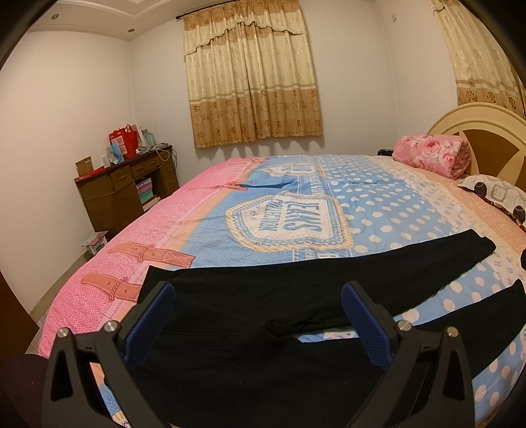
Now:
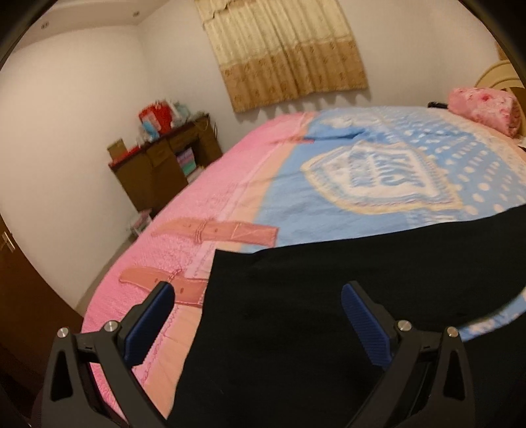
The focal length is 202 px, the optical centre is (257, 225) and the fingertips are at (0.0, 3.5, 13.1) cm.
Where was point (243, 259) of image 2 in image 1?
[167, 274]
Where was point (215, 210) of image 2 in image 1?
[155, 240]
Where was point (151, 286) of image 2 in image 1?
[106, 286]
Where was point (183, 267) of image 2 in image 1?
[128, 276]
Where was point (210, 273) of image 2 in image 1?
[144, 281]
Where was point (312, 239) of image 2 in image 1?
[215, 265]
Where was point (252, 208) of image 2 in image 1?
[181, 241]
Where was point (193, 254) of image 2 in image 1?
[135, 268]
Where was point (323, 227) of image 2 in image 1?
[226, 258]
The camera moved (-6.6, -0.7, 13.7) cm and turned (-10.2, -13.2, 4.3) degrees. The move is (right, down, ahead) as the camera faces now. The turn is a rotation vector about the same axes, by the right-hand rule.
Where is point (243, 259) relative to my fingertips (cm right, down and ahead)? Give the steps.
Same point in image 1: (167, 274)
Lens distortion: too large to triangulate
Estimated depth ≈ 27.2 cm
Right of the camera ≈ -1.9 cm
Down from the camera ≈ 4.8 cm
Offset = (right, down, depth) - fingertips = (-1.9, 4.8, 27.2) - (0.0, 3.5, 13.1) = (-1.9, 1.3, 14.1) cm
Between the fingers? no
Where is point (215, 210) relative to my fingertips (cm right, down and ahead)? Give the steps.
Same point in image 1: (155, 240)
Lens distortion: small
With the camera's turn undone = (155, 240) rotated by (10.2, 13.2, -4.3) degrees = (208, 209)
Shift in x = 208 - 215 = -7 px, too small to triangulate
Estimated depth ≈ 38.0 cm
Right of the camera = (x - centre x) · depth / focal length = (215 - 257) · 38.0 / 202 = -7.9 cm
Down from the camera = (y - centre y) · depth / focal length = (210 - 225) · 38.0 / 202 = -2.8 cm
Offset = (right, down, depth) - fingertips = (-7.9, -2.8, 38.0) - (0.0, 3.5, 13.1) = (-7.9, -6.3, 24.9) cm
Between the fingers? no
